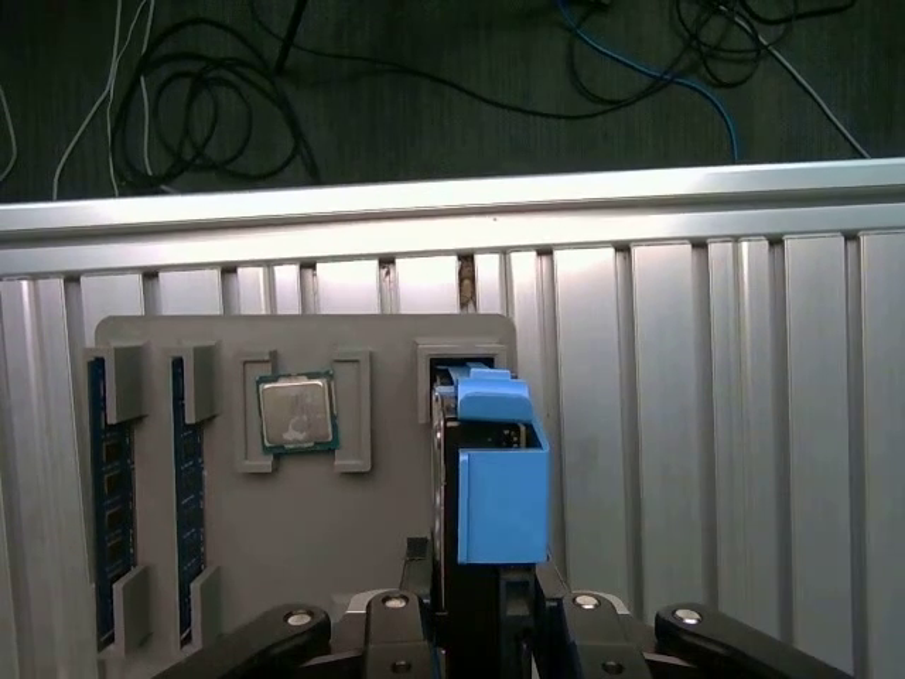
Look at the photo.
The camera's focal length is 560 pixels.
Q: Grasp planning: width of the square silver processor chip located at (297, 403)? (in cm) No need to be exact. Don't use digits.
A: Three centimetres
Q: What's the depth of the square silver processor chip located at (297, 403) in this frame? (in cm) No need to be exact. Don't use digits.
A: Twenty-six centimetres
